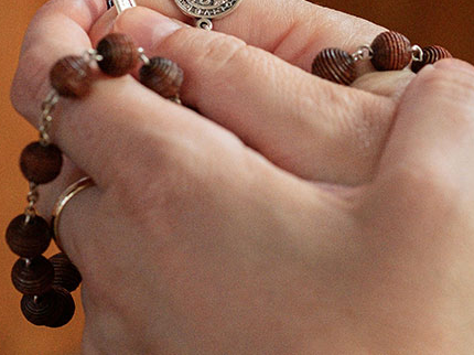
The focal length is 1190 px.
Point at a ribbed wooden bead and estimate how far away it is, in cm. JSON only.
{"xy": [44, 307], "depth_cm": 25.4}
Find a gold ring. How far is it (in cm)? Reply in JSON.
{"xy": [64, 201], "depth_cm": 23.9}
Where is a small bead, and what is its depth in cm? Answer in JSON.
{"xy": [335, 66], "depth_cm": 26.5}
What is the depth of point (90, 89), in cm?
22.8
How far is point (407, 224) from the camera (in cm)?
21.0
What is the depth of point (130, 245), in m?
0.22
